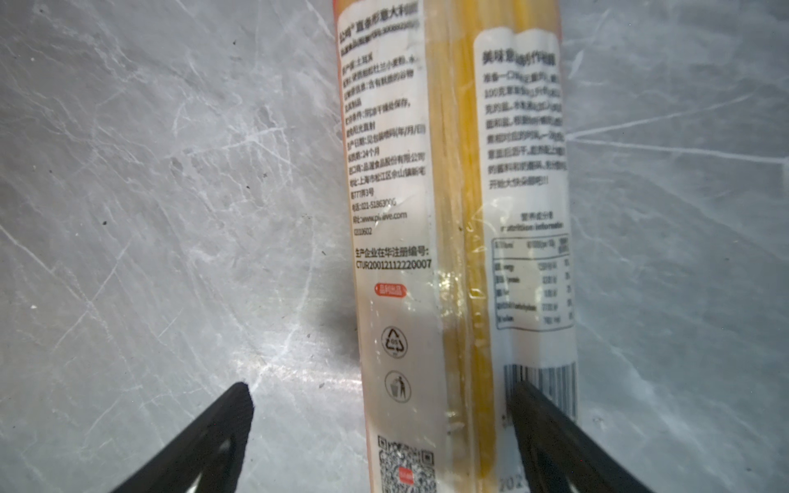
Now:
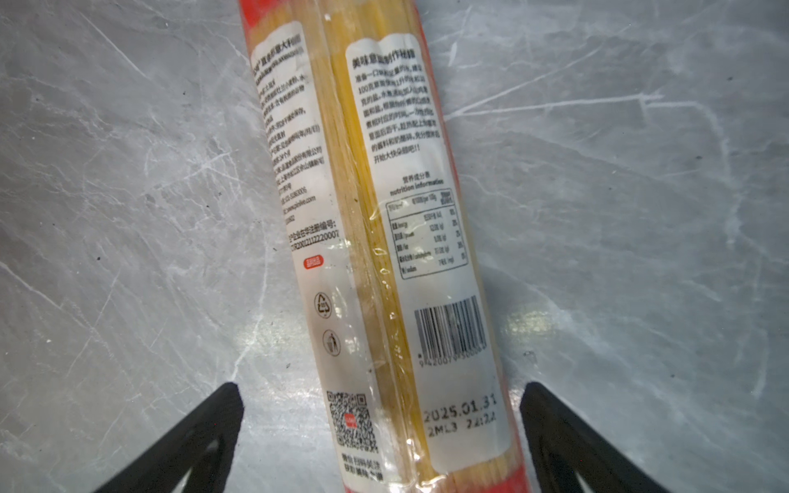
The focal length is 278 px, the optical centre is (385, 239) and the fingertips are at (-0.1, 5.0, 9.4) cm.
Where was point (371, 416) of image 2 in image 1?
[437, 478]
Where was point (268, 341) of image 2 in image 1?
[302, 355]
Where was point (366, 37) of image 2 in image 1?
[504, 26]
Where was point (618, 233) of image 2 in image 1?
[724, 309]
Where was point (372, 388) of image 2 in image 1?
[446, 451]
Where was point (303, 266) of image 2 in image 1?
[373, 290]
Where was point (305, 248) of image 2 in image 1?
[382, 271]
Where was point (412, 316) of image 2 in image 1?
[501, 371]
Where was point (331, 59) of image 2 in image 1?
[454, 45]
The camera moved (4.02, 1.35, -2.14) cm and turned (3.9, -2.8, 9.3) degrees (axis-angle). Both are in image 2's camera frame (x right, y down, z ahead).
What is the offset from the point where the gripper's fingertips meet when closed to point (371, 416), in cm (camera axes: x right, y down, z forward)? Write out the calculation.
In image 1: (437, 478)
Lens distortion: small
With the camera's turn undone = (437, 478) rotated by (-3.9, 2.8, -9.3) degrees = (498, 503)
Parallax in x = 498 - 371 = 127 px
Pixels from centre = 498 - 385 = 113 px
Depth = (focal length * move right - pixels from centre * move ahead) / parallax = (278 * 4.02 - 113 * (-2.14)) / 127 = (1117.56 - (-241.82)) / 127 = 1359.38 / 127 = 10.7 cm
Right of the camera ≈ -0.5 cm
Down from the camera ≈ 6.4 cm
Offset = (right, down, depth) - fingertips = (-0.5, 6.4, 10.7) - (-0.1, 5.0, 9.4) = (-0.4, 1.4, 1.3) cm
Between the fingers? no
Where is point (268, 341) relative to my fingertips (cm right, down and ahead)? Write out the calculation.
In image 1: (302, 355)
Lens distortion: small
With the camera's turn undone = (302, 355) rotated by (-3.9, 2.8, -9.3) degrees = (336, 388)
Parallax in x = 336 - 268 = 68 px
Pixels from centre = 336 - 385 = -49 px
Depth = (focal length * move right - pixels from centre * move ahead) / parallax = (278 * 4.02 - (-49) * (-2.14)) / 68 = (1117.56 - 104.86) / 68 = 1012.7 / 68 = 14.9 cm
Right of the camera ≈ -6.3 cm
Down from the camera ≈ 5.2 cm
Offset = (right, down, depth) - fingertips = (-6.3, 5.2, 14.9) - (-0.1, 5.0, 9.4) = (-6.2, 0.2, 5.5) cm
Between the fingers? no
